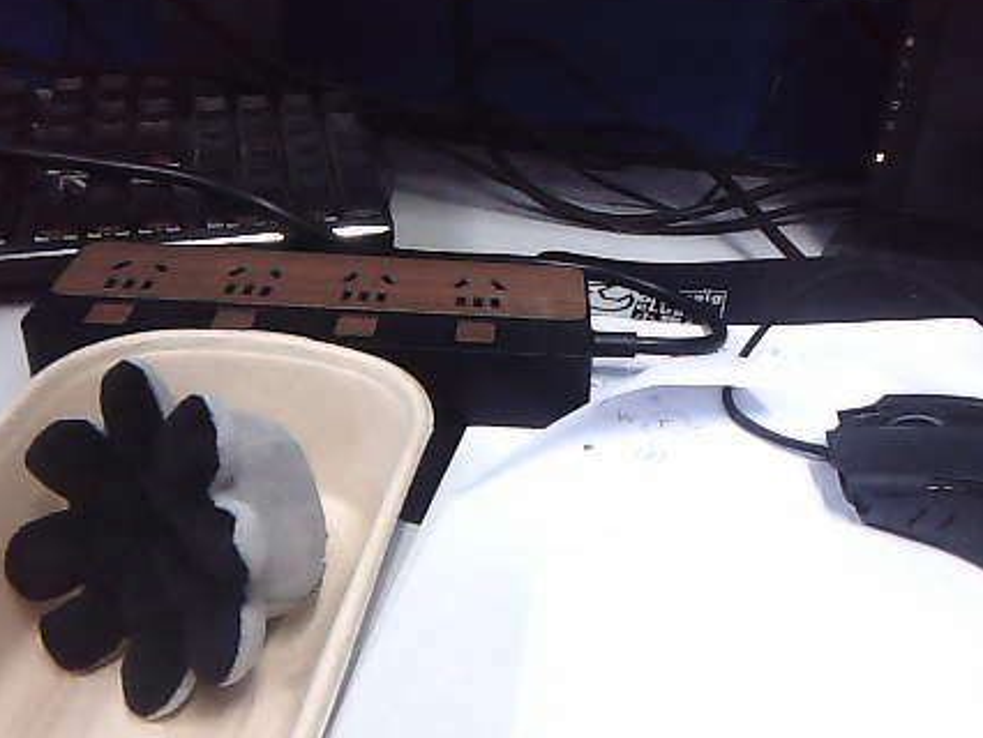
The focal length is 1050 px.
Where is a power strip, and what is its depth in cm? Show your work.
Pixel: (492, 333)
Opposite edges: (26, 316), (588, 348)
Size in pixels = sqrt((588 - 26)**2 + (348 - 316)**2) = 563 px
Physical size ~ 19.3 cm
Depth = focal length * physical size / size in pixels = 1050 * 19.3 / 563 = 36.0 cm
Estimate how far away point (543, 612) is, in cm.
30.1
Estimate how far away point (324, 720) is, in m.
0.211
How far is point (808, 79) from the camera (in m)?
0.581
